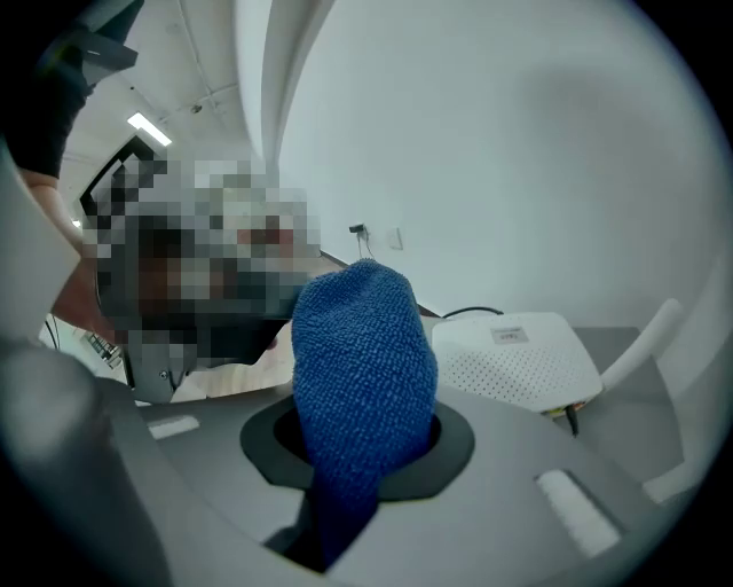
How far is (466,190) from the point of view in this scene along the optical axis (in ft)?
1.10

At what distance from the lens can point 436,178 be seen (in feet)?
1.25

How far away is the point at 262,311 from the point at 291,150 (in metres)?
1.72

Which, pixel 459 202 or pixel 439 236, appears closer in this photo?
pixel 459 202

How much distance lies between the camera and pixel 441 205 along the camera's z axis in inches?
16.36

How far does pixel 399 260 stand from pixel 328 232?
2.767 feet

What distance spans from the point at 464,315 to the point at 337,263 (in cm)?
121.2

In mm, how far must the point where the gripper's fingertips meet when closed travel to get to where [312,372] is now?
51

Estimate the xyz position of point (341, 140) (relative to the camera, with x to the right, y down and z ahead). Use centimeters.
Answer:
(-10.9, -64.8, 60.1)

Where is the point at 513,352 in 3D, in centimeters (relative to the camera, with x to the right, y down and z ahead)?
(15.0, 6.3, 14.2)

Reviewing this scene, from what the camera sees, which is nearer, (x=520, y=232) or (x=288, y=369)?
(x=520, y=232)

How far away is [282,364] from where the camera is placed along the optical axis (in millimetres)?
746

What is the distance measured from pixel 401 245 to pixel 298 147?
1.16 metres

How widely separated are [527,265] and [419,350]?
401 millimetres

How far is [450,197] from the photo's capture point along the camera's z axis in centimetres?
38.0

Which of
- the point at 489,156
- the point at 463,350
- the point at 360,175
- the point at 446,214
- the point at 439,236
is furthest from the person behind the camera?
the point at 360,175

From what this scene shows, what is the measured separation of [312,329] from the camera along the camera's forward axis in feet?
0.23

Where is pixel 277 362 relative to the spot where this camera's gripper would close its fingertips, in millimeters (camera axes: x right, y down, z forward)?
(-430, 295, 650)

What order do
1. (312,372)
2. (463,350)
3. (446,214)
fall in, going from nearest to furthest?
(312,372) < (463,350) < (446,214)

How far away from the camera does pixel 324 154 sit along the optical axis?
77.4 centimetres

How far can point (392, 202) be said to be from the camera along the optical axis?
57.0cm

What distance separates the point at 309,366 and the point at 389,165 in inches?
24.20

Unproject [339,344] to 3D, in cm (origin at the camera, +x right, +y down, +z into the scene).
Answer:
(-1.1, 2.0, 6.5)

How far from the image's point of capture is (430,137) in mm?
324

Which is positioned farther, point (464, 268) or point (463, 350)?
point (464, 268)

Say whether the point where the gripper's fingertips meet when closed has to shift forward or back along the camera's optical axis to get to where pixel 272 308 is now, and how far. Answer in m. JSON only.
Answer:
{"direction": "back", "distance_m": 0.021}

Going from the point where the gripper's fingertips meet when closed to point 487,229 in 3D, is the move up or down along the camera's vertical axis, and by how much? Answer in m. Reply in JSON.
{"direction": "up", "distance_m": 0.195}
